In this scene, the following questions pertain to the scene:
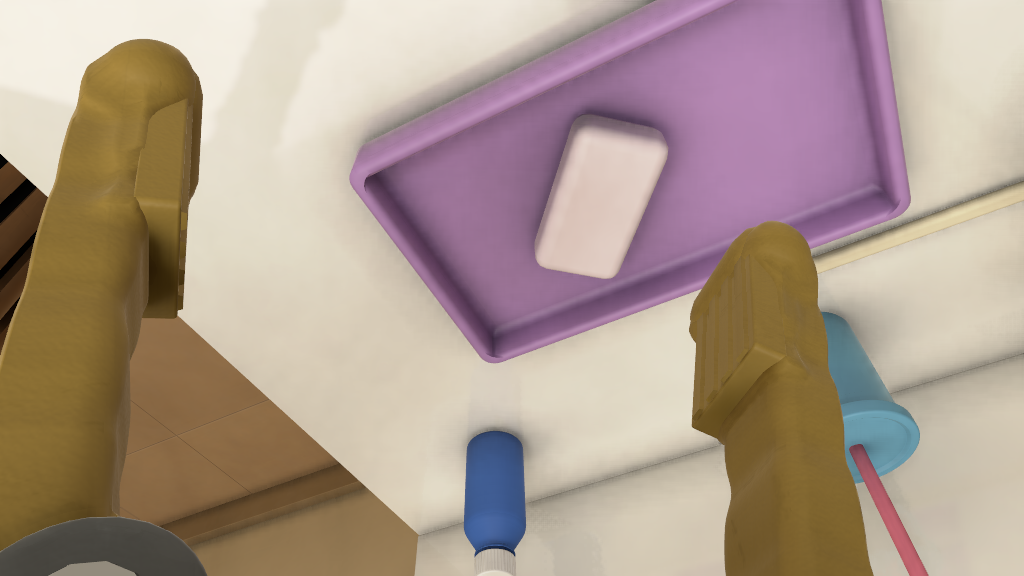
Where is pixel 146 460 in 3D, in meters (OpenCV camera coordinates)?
(-1.053, 0.497, 1.990)

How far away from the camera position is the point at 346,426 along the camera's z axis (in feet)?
1.712

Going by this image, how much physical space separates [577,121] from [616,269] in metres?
0.088

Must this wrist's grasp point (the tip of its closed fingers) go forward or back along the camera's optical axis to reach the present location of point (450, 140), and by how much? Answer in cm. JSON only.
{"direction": "forward", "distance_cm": 22.9}

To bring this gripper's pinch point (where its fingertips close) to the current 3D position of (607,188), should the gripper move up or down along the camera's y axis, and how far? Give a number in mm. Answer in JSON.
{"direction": "up", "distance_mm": 34}

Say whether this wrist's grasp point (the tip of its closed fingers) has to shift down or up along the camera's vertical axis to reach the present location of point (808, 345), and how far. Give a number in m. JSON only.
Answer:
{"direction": "down", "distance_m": 0.027}

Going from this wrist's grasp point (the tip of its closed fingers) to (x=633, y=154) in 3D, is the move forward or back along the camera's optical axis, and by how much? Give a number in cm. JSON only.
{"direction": "forward", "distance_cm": 20.7}

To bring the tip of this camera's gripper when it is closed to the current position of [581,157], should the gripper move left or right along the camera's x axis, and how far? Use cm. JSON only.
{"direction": "right", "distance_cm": 4.1}

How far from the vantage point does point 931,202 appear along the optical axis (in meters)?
0.403

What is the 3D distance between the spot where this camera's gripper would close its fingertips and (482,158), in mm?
242

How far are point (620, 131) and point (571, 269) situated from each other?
0.275 ft

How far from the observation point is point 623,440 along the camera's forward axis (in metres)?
0.539

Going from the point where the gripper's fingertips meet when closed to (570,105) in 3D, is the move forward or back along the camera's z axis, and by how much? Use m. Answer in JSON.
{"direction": "forward", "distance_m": 0.218}

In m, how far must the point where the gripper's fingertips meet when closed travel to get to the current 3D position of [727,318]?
0.052

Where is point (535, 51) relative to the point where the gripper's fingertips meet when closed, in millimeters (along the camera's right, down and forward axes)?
(18, -100, 208)

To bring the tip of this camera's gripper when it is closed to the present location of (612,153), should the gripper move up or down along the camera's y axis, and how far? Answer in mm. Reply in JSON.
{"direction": "up", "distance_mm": 49}

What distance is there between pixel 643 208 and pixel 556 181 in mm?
48

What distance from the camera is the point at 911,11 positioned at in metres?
0.333

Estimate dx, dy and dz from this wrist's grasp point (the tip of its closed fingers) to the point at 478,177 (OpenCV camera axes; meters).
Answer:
(-0.012, -0.043, 0.243)

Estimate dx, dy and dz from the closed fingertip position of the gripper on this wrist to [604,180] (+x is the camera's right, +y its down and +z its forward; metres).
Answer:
(0.054, -0.038, 0.216)
